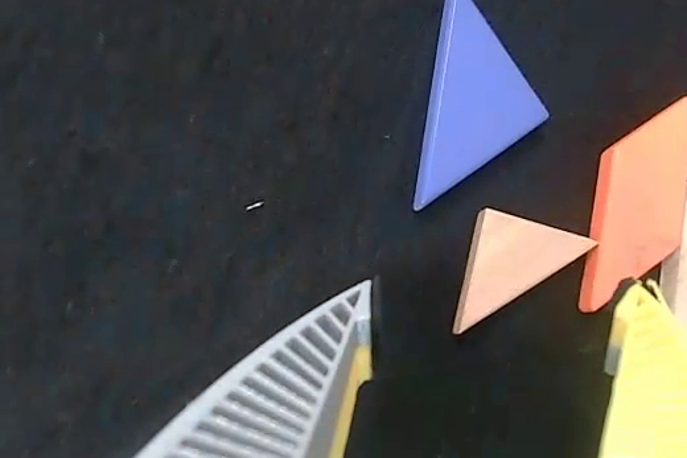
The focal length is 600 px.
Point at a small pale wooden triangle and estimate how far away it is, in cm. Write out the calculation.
Pixel: (509, 263)
Opposite edges: (478, 215), (526, 289)
Size in the image = √((526 - 478)² + (289 - 215)²) = 88 px
True size ≈ 2.5 cm
Distance from the camera = focal length · true size / size in the image = 600 · 2.5 / 88 = 17.0 cm
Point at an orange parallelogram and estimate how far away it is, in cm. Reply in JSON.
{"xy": [644, 197], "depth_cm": 17.9}
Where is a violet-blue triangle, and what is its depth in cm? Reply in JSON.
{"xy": [476, 98], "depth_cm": 16.5}
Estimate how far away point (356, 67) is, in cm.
16.8
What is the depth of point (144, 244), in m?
0.15
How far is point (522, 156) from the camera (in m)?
0.17
